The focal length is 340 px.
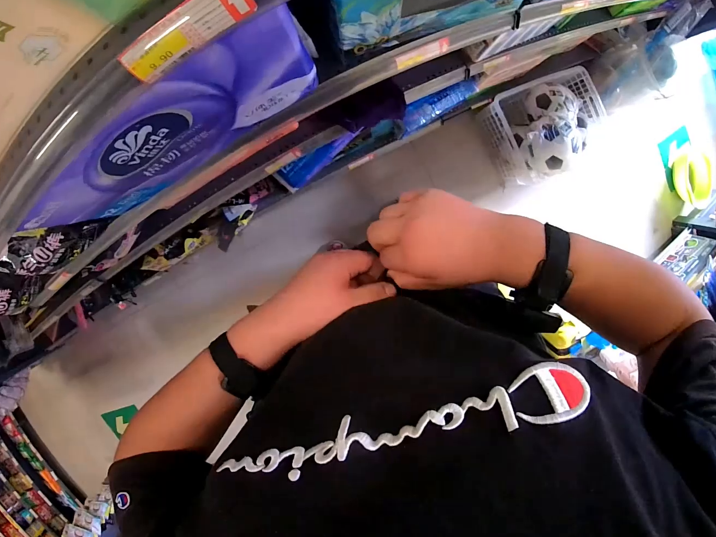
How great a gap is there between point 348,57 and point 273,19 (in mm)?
224

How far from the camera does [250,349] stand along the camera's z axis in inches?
11.13

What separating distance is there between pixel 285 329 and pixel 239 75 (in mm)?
240

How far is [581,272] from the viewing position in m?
0.24

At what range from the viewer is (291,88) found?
362 millimetres

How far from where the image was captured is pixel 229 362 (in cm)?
27.9

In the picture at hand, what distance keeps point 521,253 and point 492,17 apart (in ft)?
1.32

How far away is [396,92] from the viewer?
2.235 ft

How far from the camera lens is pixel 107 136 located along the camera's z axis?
21.0 cm

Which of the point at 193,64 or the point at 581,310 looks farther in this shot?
the point at 581,310

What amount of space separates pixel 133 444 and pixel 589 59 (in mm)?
1775

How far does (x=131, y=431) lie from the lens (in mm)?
246

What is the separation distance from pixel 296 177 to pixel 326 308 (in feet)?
1.92

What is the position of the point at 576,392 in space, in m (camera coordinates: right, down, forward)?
(0.121, 0.072, 0.148)

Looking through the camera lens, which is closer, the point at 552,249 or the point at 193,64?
the point at 193,64

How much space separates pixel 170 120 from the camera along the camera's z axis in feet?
0.87

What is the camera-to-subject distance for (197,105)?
10.66 inches

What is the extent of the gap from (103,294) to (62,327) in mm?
386

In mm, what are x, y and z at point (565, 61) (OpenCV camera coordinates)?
(876, -824, 989)

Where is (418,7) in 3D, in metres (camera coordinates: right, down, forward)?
(0.076, -0.310, 0.307)
